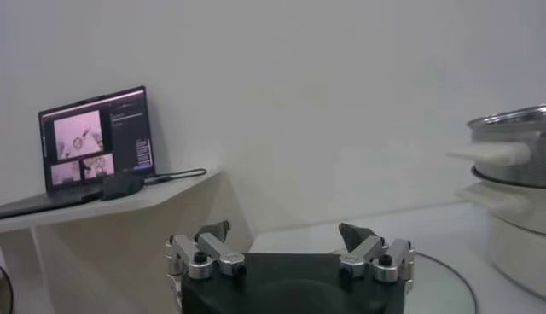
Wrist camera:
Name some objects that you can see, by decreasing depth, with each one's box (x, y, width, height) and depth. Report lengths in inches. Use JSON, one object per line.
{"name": "black laptop", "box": [0, 86, 155, 132], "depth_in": 31.3}
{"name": "white cooking pot", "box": [458, 182, 88, 116], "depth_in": 13.4}
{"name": "stainless steel steamer pot", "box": [448, 105, 98, 83], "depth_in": 12.4}

